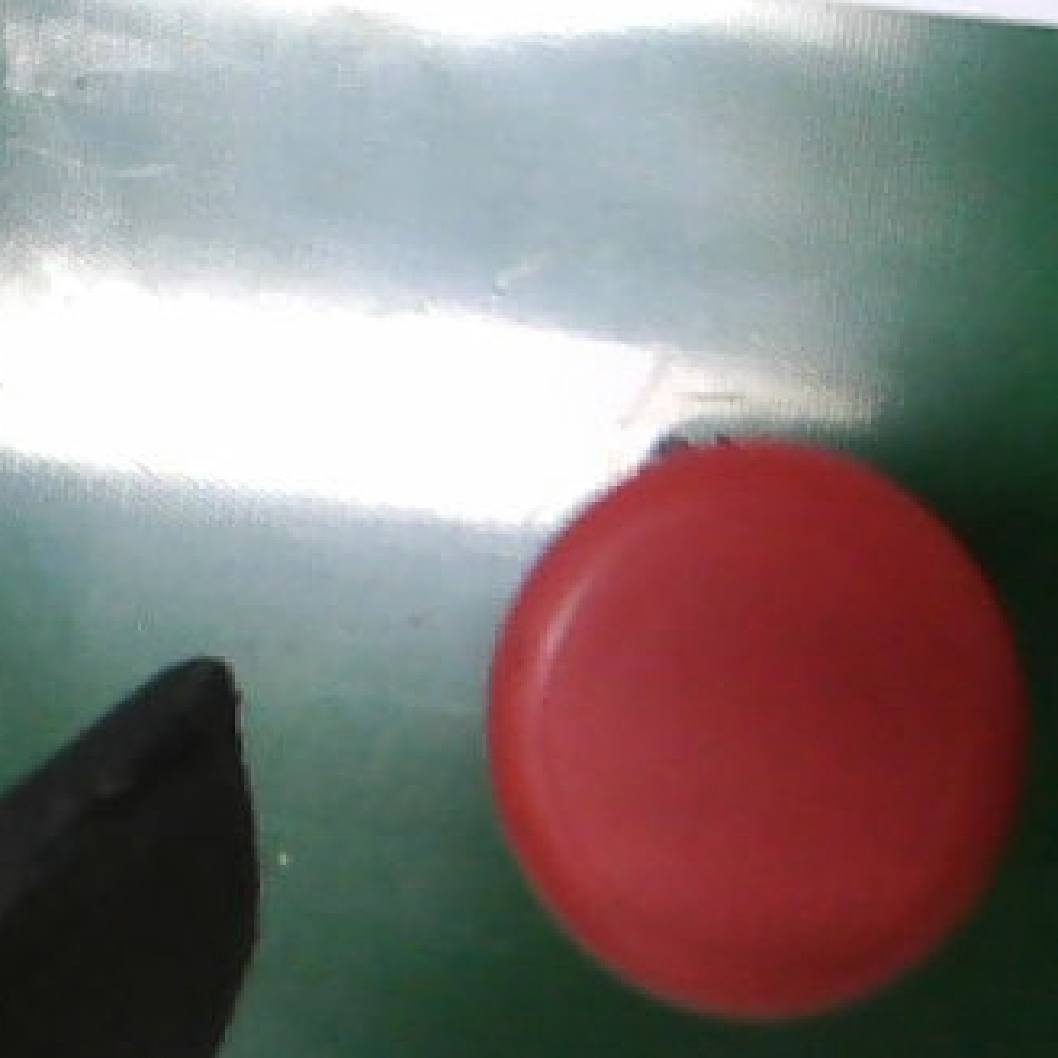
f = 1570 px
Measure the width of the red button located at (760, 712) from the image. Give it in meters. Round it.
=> Approximately 0.04 m.
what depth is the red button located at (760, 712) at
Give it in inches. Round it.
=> Approximately 4 in.
